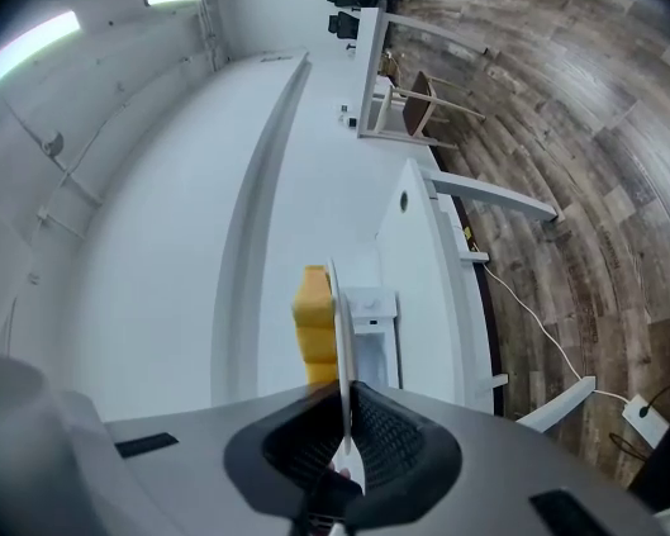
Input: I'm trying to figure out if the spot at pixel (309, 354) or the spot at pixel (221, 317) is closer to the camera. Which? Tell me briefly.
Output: The spot at pixel (309, 354) sits closer.
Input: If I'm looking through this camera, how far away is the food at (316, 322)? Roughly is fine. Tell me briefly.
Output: 10 cm or so.
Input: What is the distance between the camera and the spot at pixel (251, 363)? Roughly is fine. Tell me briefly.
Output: I'd estimate 83 cm.
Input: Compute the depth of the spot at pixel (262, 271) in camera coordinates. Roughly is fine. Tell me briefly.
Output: It's roughly 100 cm from the lens.
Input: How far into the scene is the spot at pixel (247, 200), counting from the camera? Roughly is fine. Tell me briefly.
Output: Roughly 114 cm.
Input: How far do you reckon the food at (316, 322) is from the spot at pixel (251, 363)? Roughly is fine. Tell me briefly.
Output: Straight line: 93 cm.
